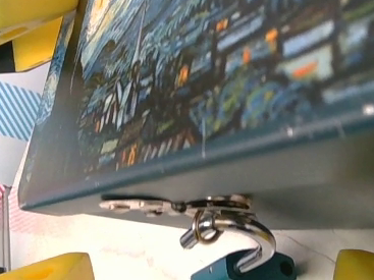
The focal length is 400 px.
Operator: How much distance separates the camera from the padlock at (241, 275)? No need to be exact.
Robot: 11 cm
Operator: How far from the padlock at (241, 275) is the surface at (20, 250)? No need to be exact.
Robot: 43 cm
Operator: Nearer to camera: the surface at (141, 84), or the surface at (80, 107)?
Robot: the surface at (141, 84)
Operator: quick q: the surface at (116, 170) under 10 cm from the cam?
Robot: yes
Operator: How far is the surface at (165, 250) from where the picture was taken? No need to be exact.
Robot: 20 cm
Operator: Estimate how far from the lens the surface at (98, 117) is. No need to be exact.
Robot: 9 cm
